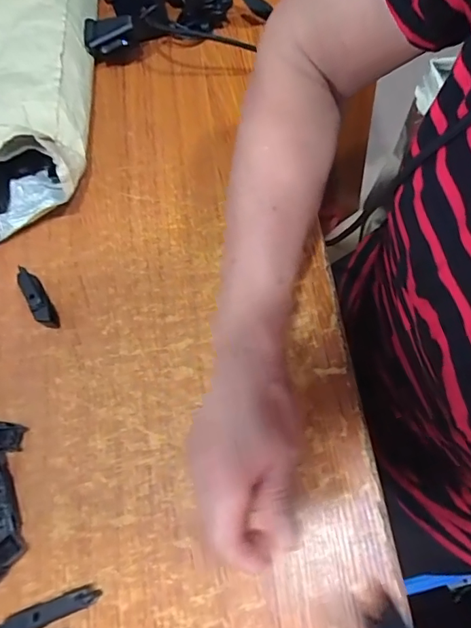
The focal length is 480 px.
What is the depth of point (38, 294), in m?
0.44
